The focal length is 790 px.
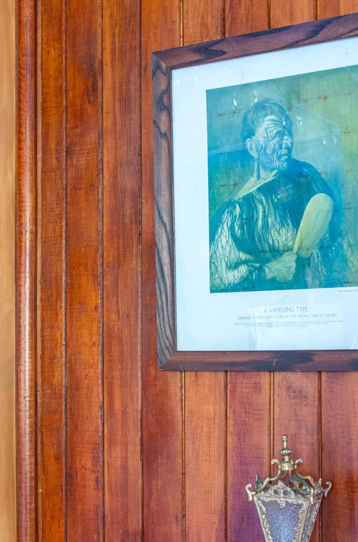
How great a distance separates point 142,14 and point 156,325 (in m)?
0.61

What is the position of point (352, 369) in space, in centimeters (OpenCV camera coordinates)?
(29, 17, 132)

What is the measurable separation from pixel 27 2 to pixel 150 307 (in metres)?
0.72

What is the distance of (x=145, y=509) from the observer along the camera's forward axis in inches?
59.3

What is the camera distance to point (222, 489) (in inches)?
56.3

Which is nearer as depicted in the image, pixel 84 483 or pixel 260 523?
pixel 260 523

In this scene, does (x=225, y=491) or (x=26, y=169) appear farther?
(x=26, y=169)

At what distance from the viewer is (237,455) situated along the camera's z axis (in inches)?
56.1

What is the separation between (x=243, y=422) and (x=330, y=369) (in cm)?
20

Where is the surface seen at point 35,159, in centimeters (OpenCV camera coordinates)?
(-31, -24, 173)

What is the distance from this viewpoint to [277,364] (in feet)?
4.56

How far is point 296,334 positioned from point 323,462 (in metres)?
0.23

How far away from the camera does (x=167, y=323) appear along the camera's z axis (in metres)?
1.51

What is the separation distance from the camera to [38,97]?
1.75m

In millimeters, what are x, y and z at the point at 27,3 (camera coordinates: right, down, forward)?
(-323, -567, 1750)

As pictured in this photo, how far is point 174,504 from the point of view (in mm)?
1476

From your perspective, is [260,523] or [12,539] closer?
[260,523]

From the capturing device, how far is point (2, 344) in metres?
1.63

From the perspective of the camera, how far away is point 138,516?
1.51m

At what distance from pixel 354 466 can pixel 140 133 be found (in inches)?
29.9

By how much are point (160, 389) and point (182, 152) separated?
1.48 ft
